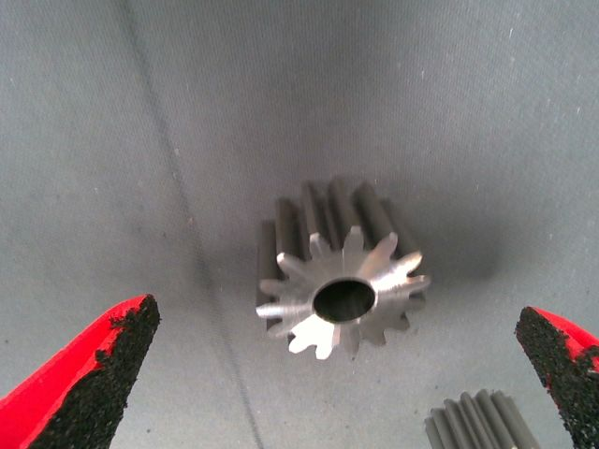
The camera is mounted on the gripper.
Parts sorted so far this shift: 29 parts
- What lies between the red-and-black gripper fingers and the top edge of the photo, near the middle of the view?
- A metal gear
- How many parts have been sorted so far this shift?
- 29 parts
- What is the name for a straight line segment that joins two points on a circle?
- It is called a chord.
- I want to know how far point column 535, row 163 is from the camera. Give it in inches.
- Close to 3.8 in.
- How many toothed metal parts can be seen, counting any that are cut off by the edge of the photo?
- There are two toothed metal parts in view.
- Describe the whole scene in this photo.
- A metal gear with a round central hole stands on a plain grey surface marked by a faint dark line. Part of another toothed metal piece shows at the bottom right. Red gripper fingers with dark, rough-looking tips reach in from the lower left and right edges.
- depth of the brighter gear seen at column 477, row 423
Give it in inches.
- I'd say 5.8 in.
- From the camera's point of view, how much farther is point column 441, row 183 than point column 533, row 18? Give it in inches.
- 0.8 in, approximately.
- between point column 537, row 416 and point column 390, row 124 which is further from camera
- Point column 537, row 416 is farther.
